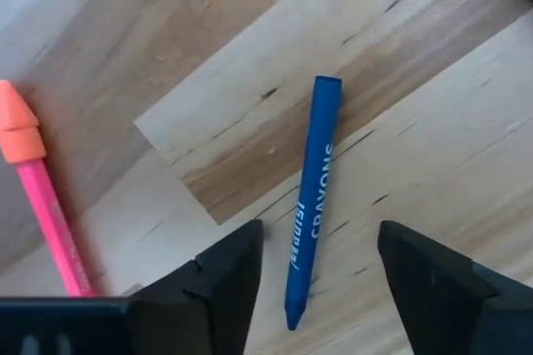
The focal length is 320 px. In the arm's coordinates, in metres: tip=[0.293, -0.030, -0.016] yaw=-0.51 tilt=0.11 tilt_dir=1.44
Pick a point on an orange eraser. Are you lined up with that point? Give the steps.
Orange eraser: at (11, 116)
Spot straight below the gripper: (328, 236)
Gap right in the image ≈ -0.096 m
Gap up in the image ≈ 0.041 m
Image right, in the arm's axes = (cos(yaw), sin(yaw)) = (cos(-0.51), sin(-0.51)) = (0.873, -0.488)
Image up, in the arm's axes = (-sin(yaw), cos(yaw)) = (0.488, 0.873)
Move = gap right × image right + gap up × image up = -0.096 × (0.873, -0.488) + 0.041 × (0.488, 0.873) = (-0.064, 0.083) m
Target = tip + move = (0.293, -0.030) + (-0.064, 0.083) = (0.229, 0.053) m
Length of the move = √((-0.064)² + 0.083²) = 0.105 m
Lined up (within 0.02 m)? 0.105 ≥ 0.02, so no
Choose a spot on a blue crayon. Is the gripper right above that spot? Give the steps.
Blue crayon: at (327, 95)
Spot straight below the gripper: (328, 236)
Gap right in the image ≈ -0.002 m
Gap up in the image ≈ 0.047 m
Image right, in the arm's axes = (cos(yaw), sin(yaw)) = (cos(-0.51), sin(-0.51)) = (0.873, -0.488)
Image up, in the arm's axes = (-sin(yaw), cos(yaw)) = (0.488, 0.873)
Move = gap right × image right + gap up × image up = -0.002 × (0.873, -0.488) + 0.047 × (0.488, 0.873) = (0.021, 0.042) m
Target = tip + move = (0.293, -0.030) + (0.021, 0.042) = (0.314, 0.012) m
Length of the move = √(0.021² + 0.042²) = 0.047 m
Lined up (within 0.02 m)? 0.047 ≥ 0.02, so no
